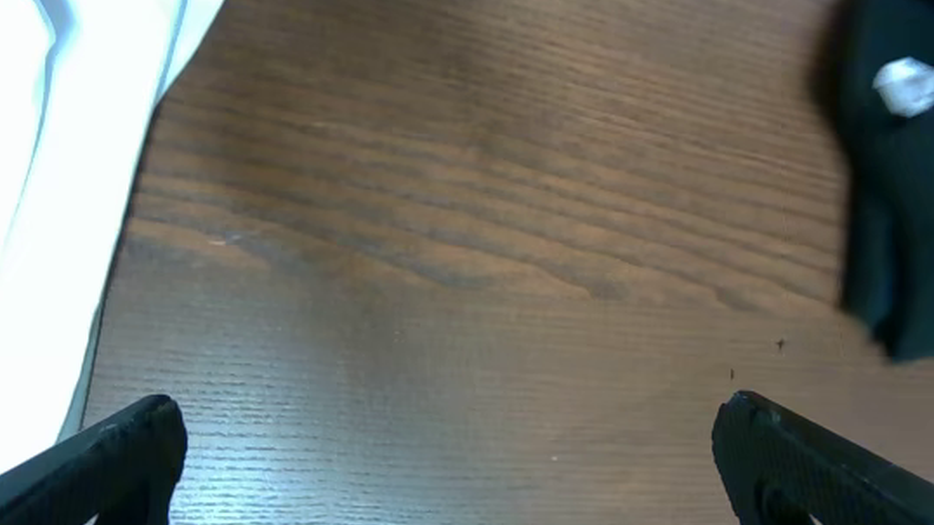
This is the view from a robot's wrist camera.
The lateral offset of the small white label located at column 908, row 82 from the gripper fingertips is 27.9 centimeters to the right.
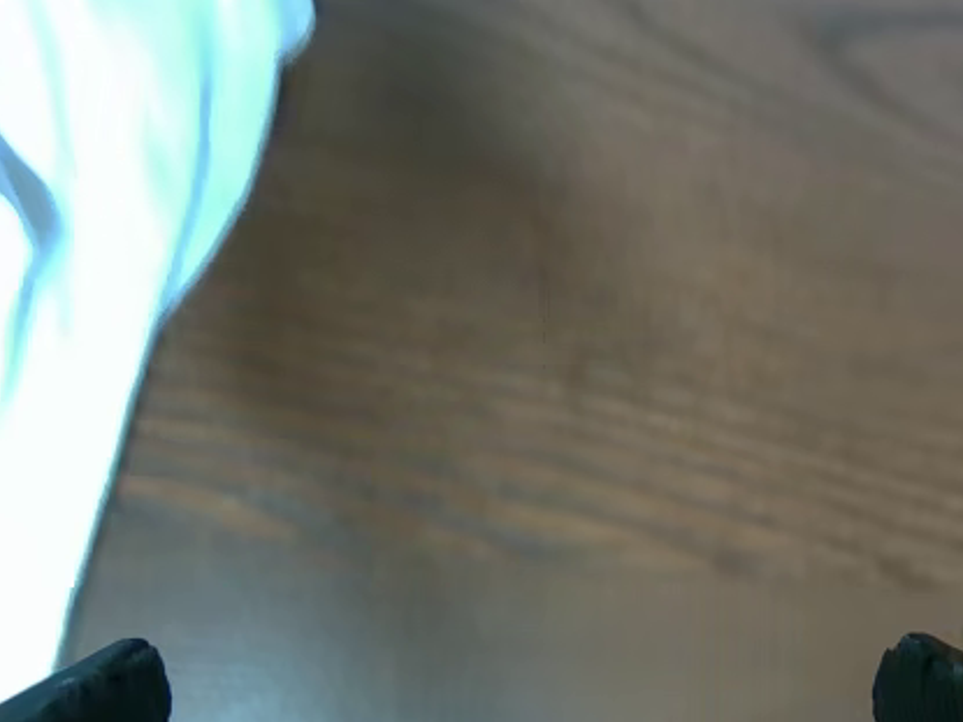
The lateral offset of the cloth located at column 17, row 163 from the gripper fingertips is 15.0 centimeters to the left.
